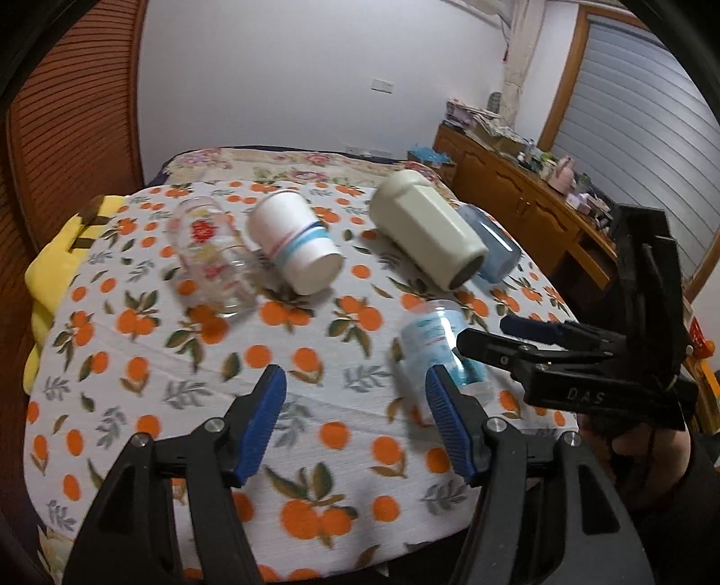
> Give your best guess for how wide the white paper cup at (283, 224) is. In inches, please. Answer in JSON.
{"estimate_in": 2}
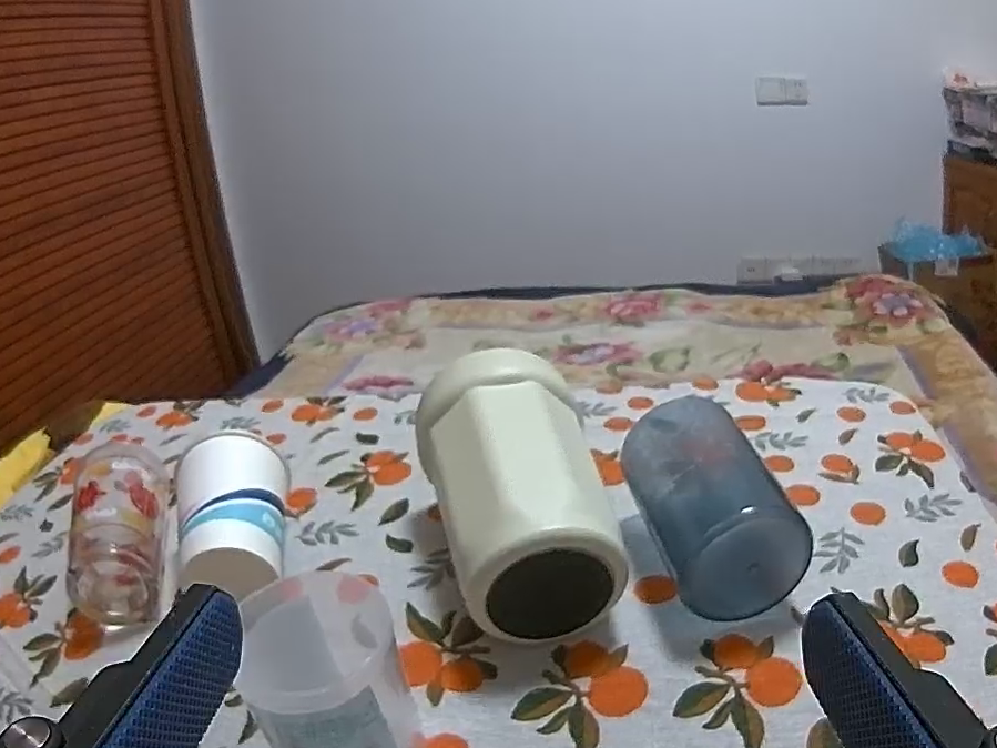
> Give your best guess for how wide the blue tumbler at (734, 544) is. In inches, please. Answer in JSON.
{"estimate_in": 2}
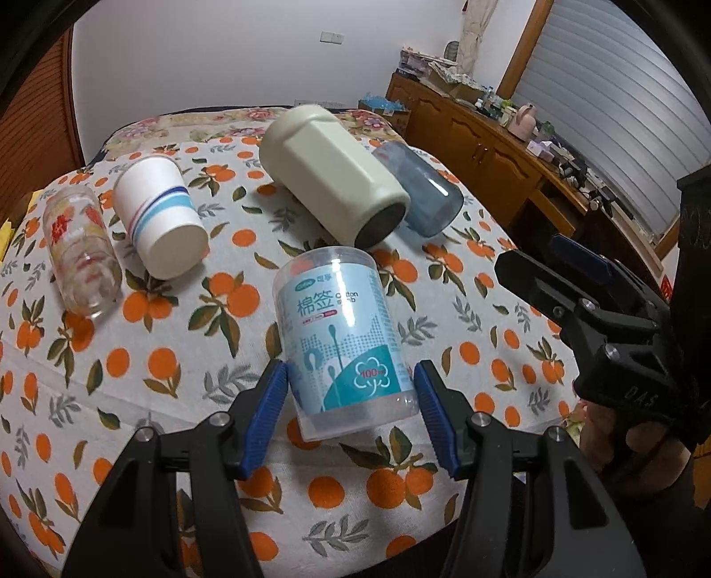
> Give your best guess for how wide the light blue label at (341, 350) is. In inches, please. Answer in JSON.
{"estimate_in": 2}
